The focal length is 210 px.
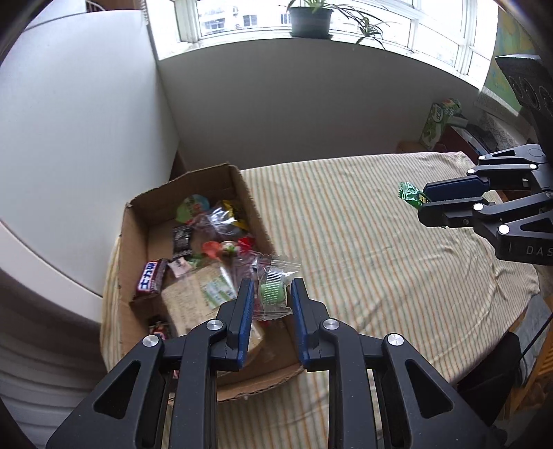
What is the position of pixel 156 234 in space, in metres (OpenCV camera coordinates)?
(-0.170, 0.008, 0.279)

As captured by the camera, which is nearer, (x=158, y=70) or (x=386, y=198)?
(x=386, y=198)

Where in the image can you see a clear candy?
(272,292)

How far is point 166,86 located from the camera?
0.490 meters

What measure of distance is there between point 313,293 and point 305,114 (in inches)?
25.90

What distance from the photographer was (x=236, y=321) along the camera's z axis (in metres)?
0.080

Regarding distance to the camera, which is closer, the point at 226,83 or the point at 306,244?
the point at 306,244

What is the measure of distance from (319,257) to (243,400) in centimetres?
18.8

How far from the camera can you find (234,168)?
0.263 metres

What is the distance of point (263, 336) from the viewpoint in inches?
6.66

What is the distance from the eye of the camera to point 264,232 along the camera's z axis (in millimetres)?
205

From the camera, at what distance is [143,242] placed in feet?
0.846

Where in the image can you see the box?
(246, 208)

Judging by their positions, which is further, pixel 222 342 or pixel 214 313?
pixel 214 313

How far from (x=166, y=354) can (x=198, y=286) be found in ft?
0.469

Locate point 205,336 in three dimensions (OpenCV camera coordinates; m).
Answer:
(-0.025, 0.040, 0.068)

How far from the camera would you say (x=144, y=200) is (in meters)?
0.255

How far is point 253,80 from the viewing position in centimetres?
54.7

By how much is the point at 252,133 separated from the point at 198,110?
0.212 metres
